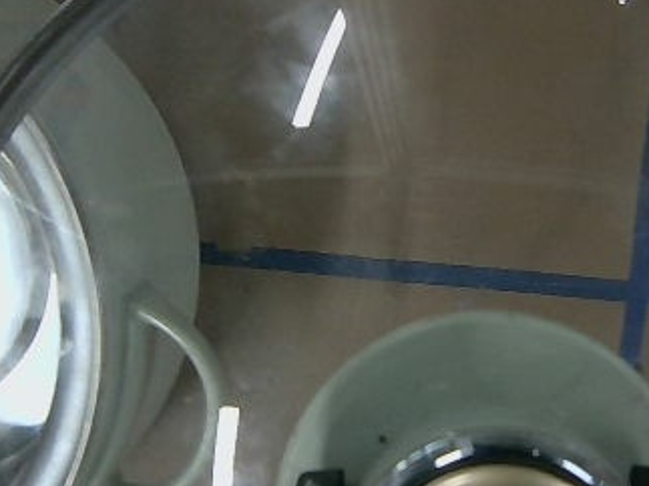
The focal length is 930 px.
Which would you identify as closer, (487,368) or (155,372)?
(487,368)

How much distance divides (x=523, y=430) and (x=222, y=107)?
10.17 inches

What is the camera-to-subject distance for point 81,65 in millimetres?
203

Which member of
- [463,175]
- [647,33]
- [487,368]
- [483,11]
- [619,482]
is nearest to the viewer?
[619,482]

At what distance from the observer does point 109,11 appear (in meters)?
0.20

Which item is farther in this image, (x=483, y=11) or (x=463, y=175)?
(x=463, y=175)

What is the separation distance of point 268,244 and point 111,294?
12.3 centimetres

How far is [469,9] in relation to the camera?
14.39 inches

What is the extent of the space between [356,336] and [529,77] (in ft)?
0.45

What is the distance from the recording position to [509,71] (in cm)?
37.8

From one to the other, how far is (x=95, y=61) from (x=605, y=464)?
0.443 ft

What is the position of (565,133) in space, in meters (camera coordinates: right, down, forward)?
(0.102, -0.046, 0.388)

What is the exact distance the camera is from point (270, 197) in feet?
1.33

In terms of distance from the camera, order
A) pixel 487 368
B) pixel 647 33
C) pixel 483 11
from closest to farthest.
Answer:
pixel 487 368 < pixel 647 33 < pixel 483 11

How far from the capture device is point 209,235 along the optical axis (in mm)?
418

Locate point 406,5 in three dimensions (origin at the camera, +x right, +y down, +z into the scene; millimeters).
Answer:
(32, -94, 363)

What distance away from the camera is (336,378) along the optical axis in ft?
0.52

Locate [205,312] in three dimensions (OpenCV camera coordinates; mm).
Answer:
(-52, 31, 425)

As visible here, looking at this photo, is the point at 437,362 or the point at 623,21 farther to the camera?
the point at 623,21

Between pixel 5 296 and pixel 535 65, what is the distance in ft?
0.76

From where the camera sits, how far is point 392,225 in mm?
413

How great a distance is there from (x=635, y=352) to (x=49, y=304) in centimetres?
24.9

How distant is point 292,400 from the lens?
42.7 centimetres
